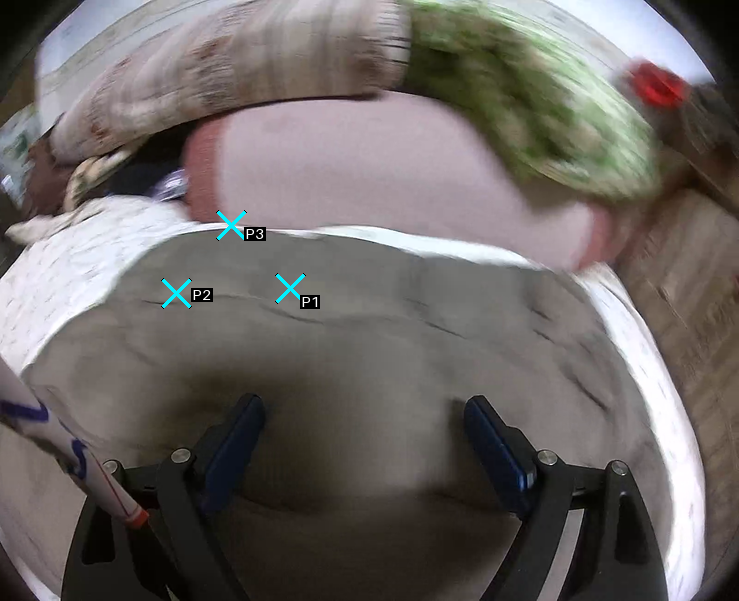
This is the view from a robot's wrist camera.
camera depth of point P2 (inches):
5.9
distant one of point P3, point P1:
point P3
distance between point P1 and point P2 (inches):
3.0
